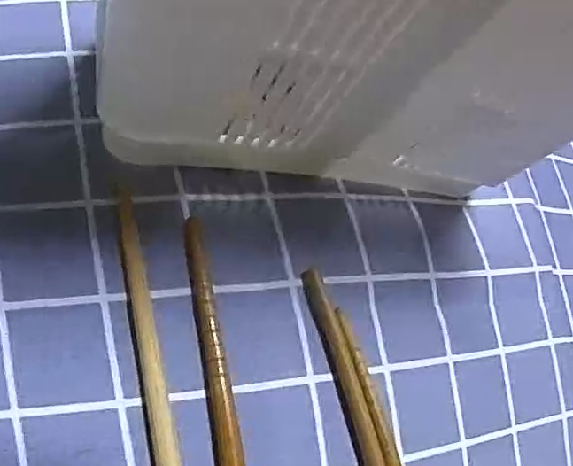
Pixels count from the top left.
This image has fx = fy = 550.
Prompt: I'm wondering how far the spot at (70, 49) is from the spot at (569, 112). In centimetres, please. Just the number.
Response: 15.0

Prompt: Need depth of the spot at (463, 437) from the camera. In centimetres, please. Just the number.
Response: 16.4

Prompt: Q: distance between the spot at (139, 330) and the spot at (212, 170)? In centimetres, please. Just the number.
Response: 5.4

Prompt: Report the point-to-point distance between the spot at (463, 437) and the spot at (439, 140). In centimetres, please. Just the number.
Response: 9.2

